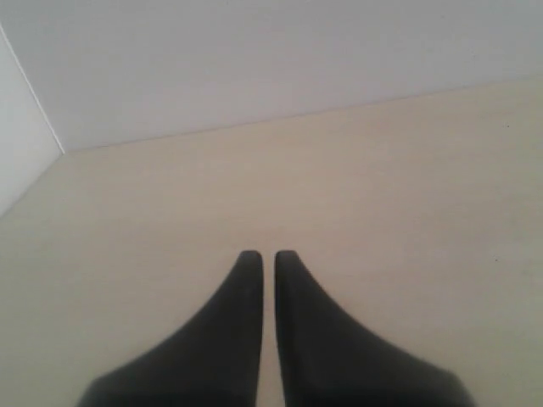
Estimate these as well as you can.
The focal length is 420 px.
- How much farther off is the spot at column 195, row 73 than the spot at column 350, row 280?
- 10.6 inches
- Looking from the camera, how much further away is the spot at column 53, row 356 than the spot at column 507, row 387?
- 3.5 inches
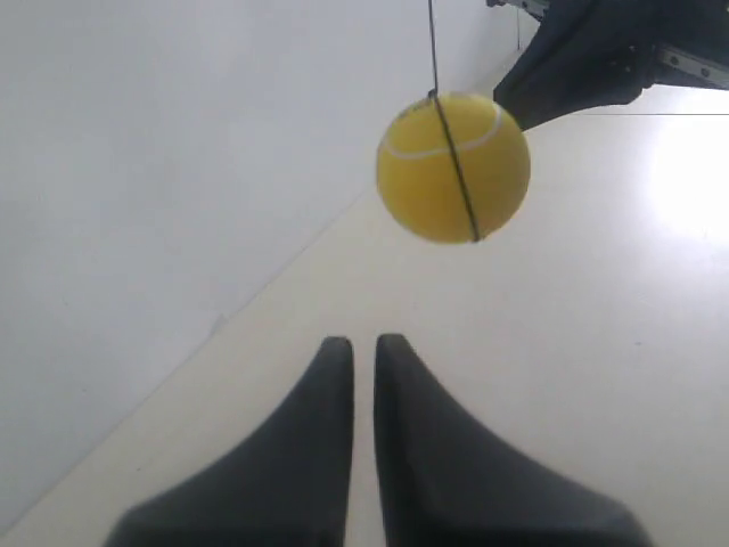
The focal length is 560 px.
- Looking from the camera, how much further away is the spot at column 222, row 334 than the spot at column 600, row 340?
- 3.9 inches
